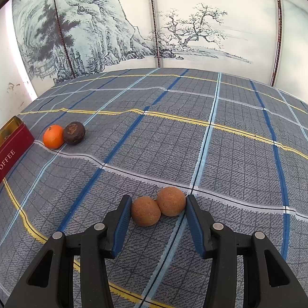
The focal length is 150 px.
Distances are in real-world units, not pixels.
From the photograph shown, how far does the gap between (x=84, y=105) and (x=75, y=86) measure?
0.246m

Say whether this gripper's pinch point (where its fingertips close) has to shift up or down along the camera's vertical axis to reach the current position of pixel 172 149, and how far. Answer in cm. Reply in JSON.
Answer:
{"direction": "up", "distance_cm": 4.8}

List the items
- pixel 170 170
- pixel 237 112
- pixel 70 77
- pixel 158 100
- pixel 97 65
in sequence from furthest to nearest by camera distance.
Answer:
pixel 70 77, pixel 97 65, pixel 158 100, pixel 237 112, pixel 170 170

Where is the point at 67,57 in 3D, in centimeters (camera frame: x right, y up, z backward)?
(-47.8, 53.9, -56.7)

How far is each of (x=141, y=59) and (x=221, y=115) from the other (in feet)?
1.701

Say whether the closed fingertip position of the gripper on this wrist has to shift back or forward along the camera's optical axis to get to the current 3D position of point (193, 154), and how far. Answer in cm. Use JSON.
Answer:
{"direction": "forward", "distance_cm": 3.6}

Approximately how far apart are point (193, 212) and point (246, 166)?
0.097 m

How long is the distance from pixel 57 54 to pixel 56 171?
0.825m

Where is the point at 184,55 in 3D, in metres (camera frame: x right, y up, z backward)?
(0.118, 0.404, -0.484)

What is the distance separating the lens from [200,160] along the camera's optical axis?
6.16 inches

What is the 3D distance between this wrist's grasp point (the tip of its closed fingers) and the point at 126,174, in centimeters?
4.7

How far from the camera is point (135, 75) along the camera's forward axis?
15.67 inches

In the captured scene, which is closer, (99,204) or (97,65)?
(99,204)

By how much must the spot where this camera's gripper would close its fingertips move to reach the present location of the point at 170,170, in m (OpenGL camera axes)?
(0.014, 0.025, -0.024)

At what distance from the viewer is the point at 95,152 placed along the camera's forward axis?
181 mm

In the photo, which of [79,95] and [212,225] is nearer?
[212,225]

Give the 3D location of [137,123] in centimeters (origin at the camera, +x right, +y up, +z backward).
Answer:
(-2.4, 4.5, -21.4)

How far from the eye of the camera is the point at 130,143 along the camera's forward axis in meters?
0.186

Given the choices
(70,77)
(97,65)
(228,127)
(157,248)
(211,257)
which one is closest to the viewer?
(211,257)

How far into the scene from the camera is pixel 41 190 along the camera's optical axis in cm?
14.7

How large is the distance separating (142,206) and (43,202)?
0.436ft

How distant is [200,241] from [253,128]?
0.195 meters

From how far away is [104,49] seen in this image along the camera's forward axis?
53.0cm

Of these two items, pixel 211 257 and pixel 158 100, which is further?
pixel 158 100

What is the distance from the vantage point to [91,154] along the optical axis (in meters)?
0.181

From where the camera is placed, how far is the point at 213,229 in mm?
71

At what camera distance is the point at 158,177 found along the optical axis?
147mm
